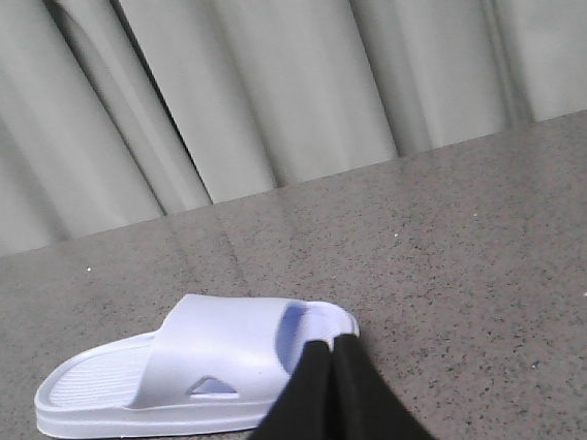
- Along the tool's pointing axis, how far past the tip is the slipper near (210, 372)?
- 15.7 centimeters
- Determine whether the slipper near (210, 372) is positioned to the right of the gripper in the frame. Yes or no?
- no
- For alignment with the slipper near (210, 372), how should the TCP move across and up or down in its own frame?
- left by 7.1 centimeters, then down by 11.0 centimeters
